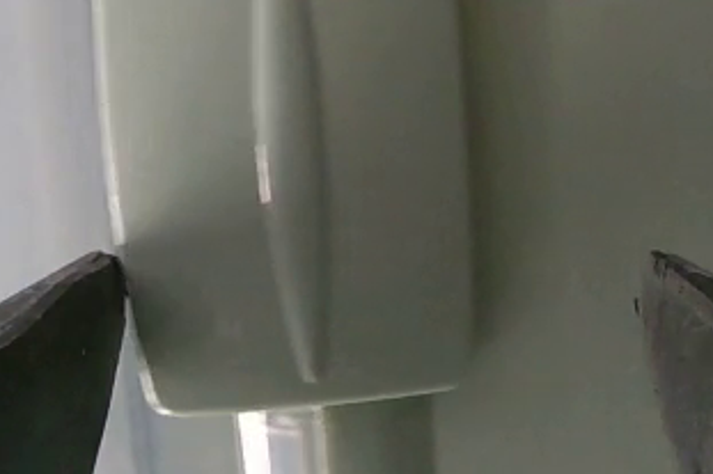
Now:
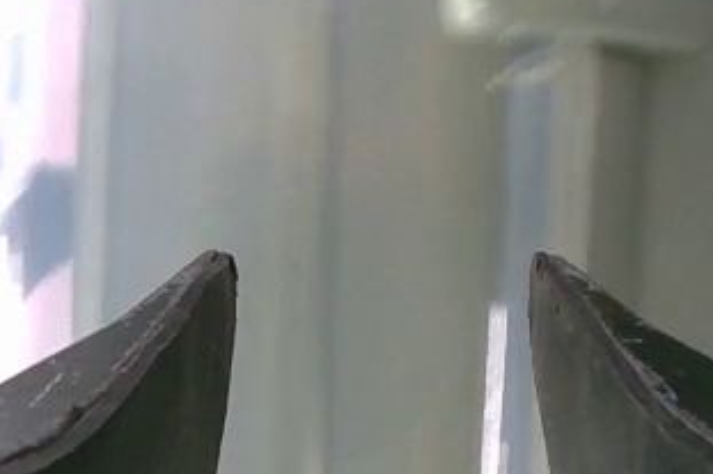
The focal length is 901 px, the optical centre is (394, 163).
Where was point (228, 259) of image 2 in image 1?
on the gripper
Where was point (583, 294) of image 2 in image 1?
on the gripper
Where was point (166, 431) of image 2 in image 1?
on the gripper
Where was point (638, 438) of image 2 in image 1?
on the gripper
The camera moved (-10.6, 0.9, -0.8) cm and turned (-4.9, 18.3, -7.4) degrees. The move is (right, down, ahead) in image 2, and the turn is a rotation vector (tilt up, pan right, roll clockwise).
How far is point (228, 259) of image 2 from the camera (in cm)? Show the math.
Match in image 1: it moves with the camera, so can't triangulate
Depth ~ 14.4 cm
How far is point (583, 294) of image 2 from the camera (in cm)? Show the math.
Match in image 1: it moves with the camera, so can't triangulate
Depth ~ 12.0 cm
